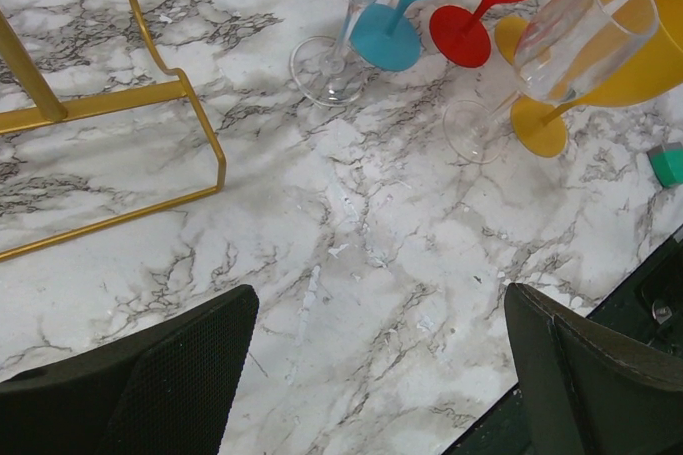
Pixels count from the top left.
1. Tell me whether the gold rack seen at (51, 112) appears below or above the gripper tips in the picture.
above
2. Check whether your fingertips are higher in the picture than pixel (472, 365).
yes
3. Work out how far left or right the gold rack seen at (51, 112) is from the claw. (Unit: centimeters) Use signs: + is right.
-18.5
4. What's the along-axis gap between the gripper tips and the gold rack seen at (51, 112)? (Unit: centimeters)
12.5
